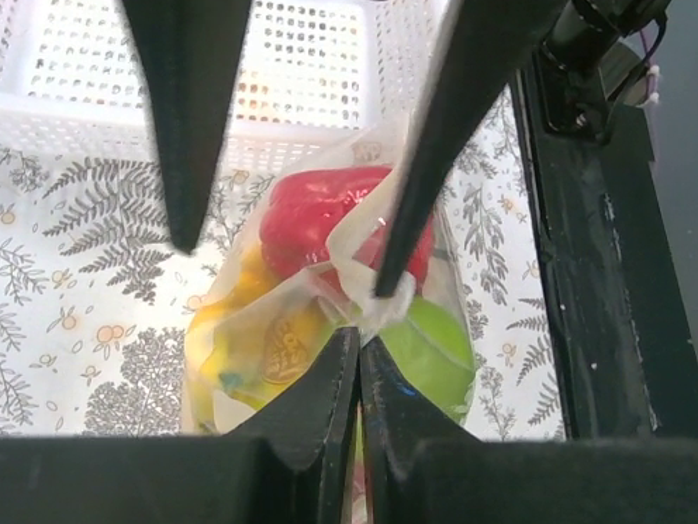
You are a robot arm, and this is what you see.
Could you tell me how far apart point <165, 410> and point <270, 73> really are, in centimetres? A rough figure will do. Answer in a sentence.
Taking depth into account, point <165, 410> and point <270, 73> are 29 cm apart.
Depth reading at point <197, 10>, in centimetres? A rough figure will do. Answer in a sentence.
The camera's distance to point <197, 10> comes out to 11 cm.
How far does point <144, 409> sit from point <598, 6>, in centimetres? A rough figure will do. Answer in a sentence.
The actual distance between point <598, 6> and point <144, 409> is close to 47 cm.
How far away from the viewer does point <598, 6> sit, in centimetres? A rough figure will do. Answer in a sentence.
From where the picture was taken, point <598, 6> is about 46 cm away.
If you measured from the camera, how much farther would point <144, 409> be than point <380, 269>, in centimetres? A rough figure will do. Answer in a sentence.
Subtracting the depth of point <380, 269> from that of point <144, 409> gives 22 cm.
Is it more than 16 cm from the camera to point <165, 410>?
yes
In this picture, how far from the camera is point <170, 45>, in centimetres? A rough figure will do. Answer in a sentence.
Point <170, 45> has a depth from the camera of 10 cm.
